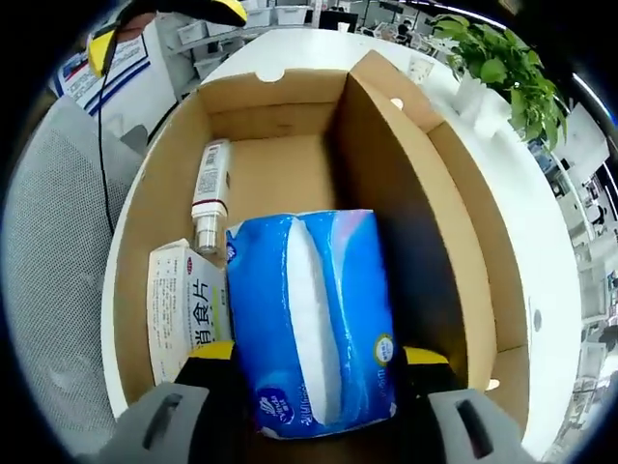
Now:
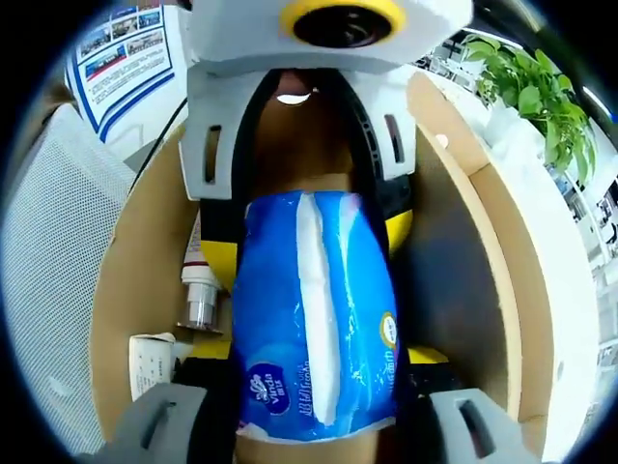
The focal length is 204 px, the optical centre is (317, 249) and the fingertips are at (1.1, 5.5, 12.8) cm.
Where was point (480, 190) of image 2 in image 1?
[440, 148]
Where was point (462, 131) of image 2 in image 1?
[416, 95]
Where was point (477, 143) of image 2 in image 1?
[432, 104]
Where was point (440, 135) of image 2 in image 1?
[395, 99]
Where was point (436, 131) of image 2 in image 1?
[391, 96]
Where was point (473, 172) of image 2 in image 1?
[430, 129]
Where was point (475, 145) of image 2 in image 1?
[430, 106]
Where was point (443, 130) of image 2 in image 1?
[397, 95]
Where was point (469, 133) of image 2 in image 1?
[424, 97]
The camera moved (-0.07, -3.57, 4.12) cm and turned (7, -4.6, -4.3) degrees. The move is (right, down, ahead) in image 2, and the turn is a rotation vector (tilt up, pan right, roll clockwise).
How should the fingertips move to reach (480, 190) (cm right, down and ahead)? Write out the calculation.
Same point in image 1: (440, 148)
Lens distortion: too large to triangulate
Estimated depth ≈ 17.0 cm
Right of the camera ≈ 18.4 cm
Down from the camera ≈ -6.6 cm
Offset = (right, down, depth) - fingertips = (18.4, -6.6, 17.0) - (1.1, 5.5, 12.8) = (17.3, -12.1, 4.2) cm
If I closed now, would that point be between the fingertips? no
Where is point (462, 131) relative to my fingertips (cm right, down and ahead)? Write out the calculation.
Same point in image 1: (416, 95)
Lens distortion: too large to triangulate
Estimated depth ≈ 14.4 cm
Right of the camera ≈ 14.8 cm
Down from the camera ≈ -12.0 cm
Offset = (right, down, depth) - fingertips = (14.8, -12.0, 14.4) - (1.1, 5.5, 12.8) = (13.7, -17.5, 1.6) cm
If I closed now, would that point be between the fingertips? no
